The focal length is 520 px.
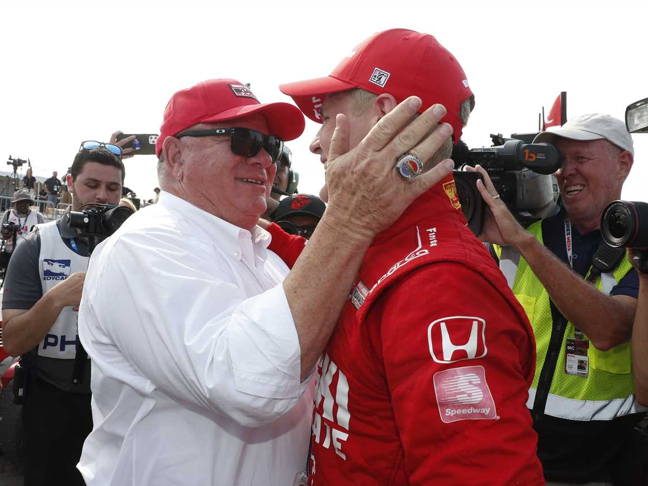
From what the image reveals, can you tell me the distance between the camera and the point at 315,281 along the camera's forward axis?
4.24 feet

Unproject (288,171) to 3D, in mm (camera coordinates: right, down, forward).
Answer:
(-305, -604, 4422)

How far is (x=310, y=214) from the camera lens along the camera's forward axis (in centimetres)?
352

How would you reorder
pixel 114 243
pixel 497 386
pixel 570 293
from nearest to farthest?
1. pixel 497 386
2. pixel 114 243
3. pixel 570 293

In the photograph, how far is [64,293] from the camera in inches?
114

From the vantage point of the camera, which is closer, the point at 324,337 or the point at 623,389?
the point at 324,337

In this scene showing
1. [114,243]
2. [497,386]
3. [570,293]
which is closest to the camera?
[497,386]

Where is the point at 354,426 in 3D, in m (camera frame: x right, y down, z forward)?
(0.08, 0.46, 1.31)

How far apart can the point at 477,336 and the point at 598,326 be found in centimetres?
170

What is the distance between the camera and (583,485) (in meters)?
2.58

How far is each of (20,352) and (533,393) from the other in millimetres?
2838

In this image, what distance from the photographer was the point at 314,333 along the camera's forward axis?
129cm

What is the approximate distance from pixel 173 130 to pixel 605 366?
2.31 metres

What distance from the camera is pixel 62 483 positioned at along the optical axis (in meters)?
3.04

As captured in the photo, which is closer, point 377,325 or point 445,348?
point 445,348

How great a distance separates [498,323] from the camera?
113 cm

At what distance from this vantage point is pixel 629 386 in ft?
8.60

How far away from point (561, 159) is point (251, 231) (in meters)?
1.49

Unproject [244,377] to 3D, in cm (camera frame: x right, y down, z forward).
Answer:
(-19, 32, 124)

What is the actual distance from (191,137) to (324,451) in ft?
4.14

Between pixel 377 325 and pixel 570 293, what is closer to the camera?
pixel 377 325

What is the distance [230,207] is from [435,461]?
1.27 m

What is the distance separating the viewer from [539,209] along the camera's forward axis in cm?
293
